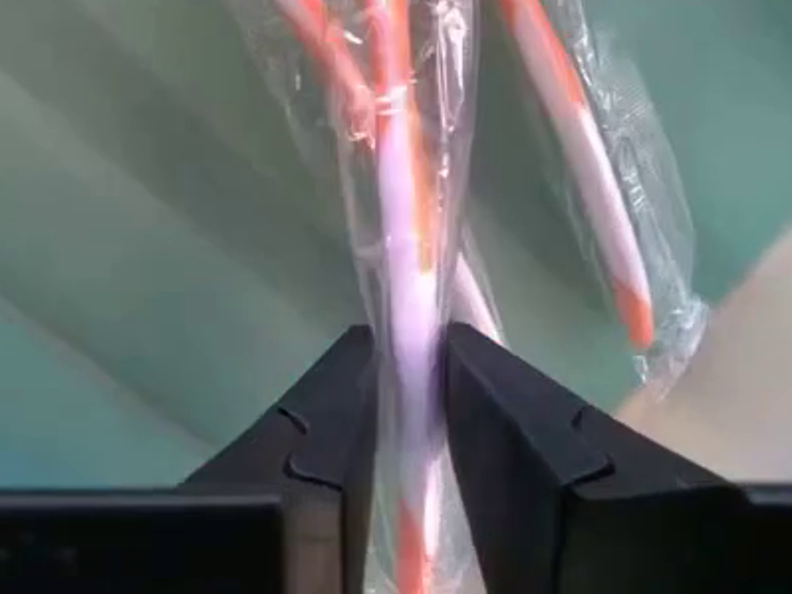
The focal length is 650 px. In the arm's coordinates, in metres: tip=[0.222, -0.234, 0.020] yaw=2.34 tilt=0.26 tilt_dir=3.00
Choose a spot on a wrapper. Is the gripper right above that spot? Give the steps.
Wrapper: at (614, 173)
Spot straight below the gripper: (418, 344)
Gap right in the image ~ 0.043 m
Gap up in the image ~ 0.027 m
Image right, in the arm's axes = (cos(yaw), sin(yaw)) = (cos(2.34), sin(2.34)) = (-0.696, 0.718)
Image up, in the arm's axes = (-sin(yaw), cos(yaw)) = (-0.718, -0.696)
Move = gap right * image right + gap up * image up = 0.043 * (-0.696, 0.718) + 0.027 * (-0.718, -0.696) = (-0.049, 0.012) m
New position = tip + move = (0.222, -0.234) + (-0.049, 0.012) = (0.173, -0.222) m
Distance to move = sqrt((-0.049)**2 + 0.012**2) = 0.050 m
Lined up (within 0.02 m)? 0.050 >= 0.02, so no
